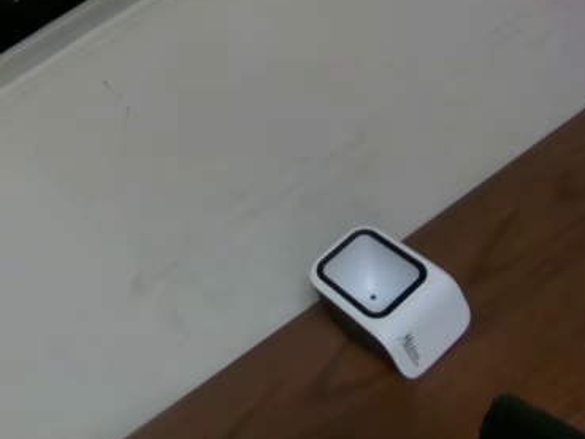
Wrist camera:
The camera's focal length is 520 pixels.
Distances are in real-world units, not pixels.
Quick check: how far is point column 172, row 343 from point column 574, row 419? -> approx. 35.5 cm
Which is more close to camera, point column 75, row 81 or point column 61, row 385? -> point column 75, row 81
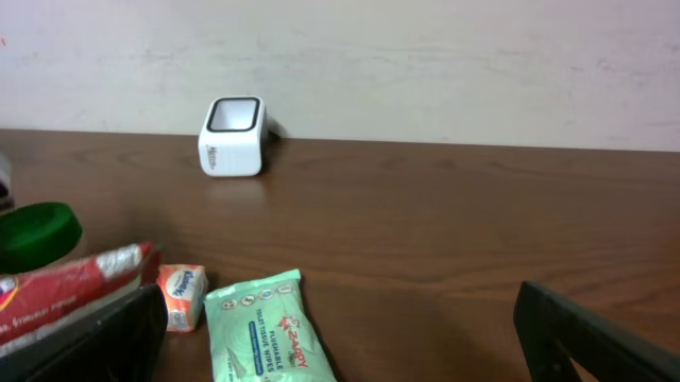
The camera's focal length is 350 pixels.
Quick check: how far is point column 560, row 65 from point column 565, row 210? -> approx. 23.4 cm
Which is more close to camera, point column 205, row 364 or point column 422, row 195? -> point column 205, row 364
